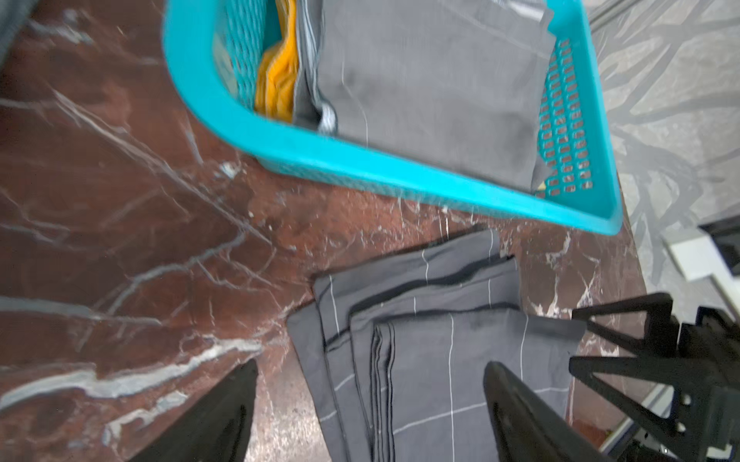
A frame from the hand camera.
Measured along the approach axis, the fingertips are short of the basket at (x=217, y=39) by 6 cm.
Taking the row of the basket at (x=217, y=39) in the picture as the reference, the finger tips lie below it.
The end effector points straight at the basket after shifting 6 cm left and 10 cm up.
